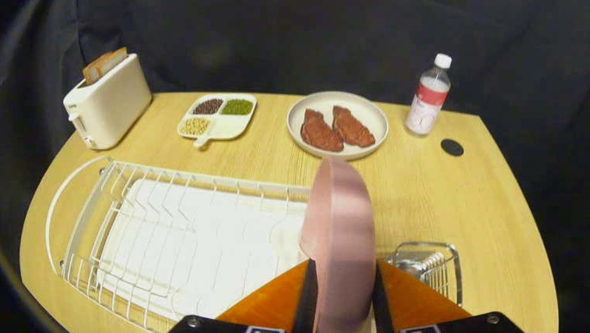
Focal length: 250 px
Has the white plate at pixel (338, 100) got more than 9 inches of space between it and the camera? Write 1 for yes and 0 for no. 1
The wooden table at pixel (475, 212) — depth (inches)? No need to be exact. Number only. 13
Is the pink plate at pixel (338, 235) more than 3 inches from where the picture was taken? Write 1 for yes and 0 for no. 1
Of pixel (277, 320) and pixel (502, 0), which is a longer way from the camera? pixel (502, 0)
